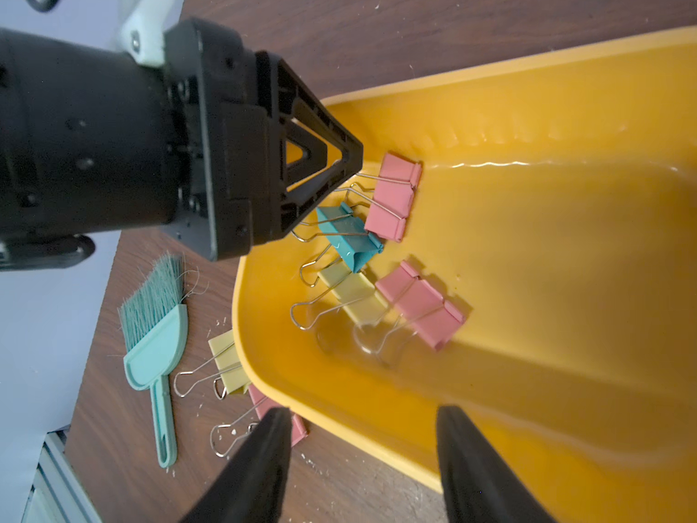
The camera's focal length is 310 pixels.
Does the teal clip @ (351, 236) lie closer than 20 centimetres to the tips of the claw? Yes
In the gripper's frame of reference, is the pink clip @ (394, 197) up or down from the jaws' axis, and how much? Up 0.022 metres
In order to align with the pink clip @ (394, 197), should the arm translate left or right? Right
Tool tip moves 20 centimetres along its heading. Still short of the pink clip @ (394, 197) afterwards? No
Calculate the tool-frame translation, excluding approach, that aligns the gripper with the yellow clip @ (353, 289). Right 0.003 metres / down 0.030 metres
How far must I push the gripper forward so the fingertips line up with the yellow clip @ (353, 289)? 0.117 metres
